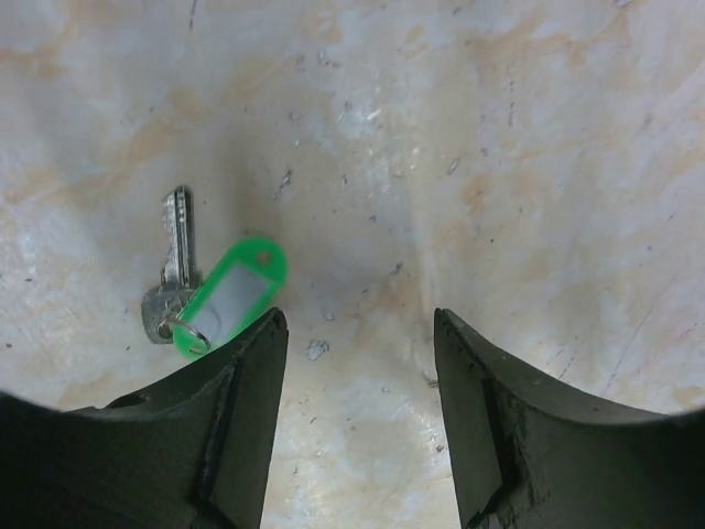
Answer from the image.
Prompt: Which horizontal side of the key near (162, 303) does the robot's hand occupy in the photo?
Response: right

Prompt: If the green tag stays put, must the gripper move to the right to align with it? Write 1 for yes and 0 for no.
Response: 0

